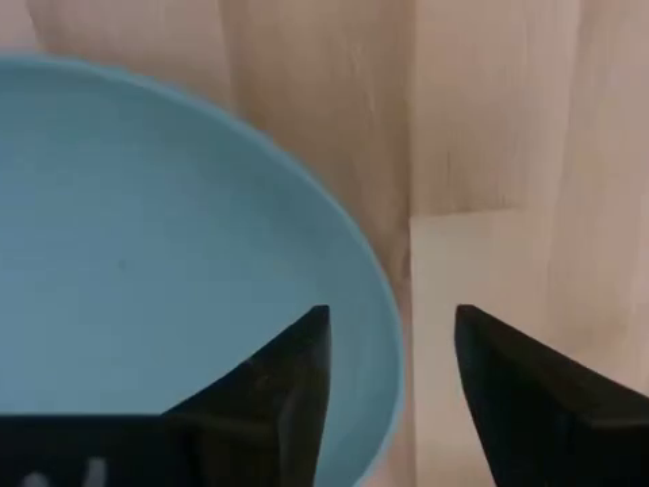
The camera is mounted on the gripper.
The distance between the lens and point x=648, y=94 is 12 cm.
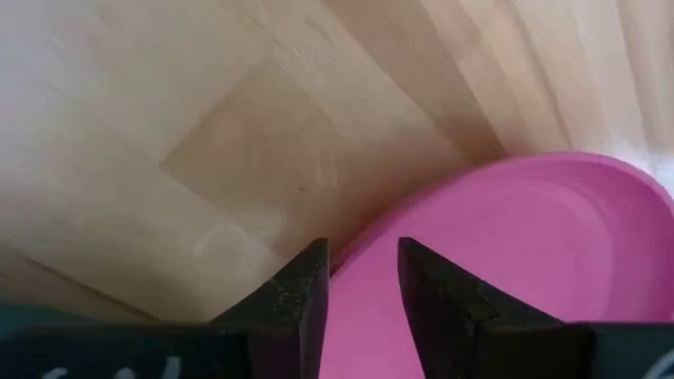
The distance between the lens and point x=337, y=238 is 14 cm.
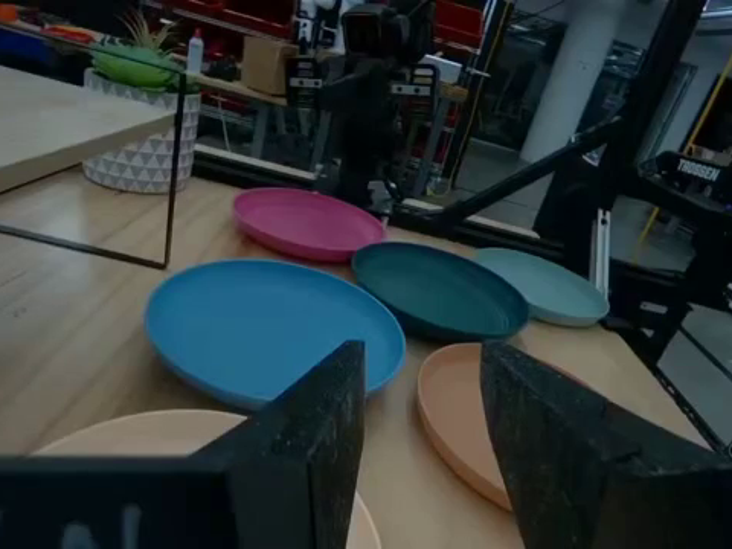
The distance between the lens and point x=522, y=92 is 452 cm.
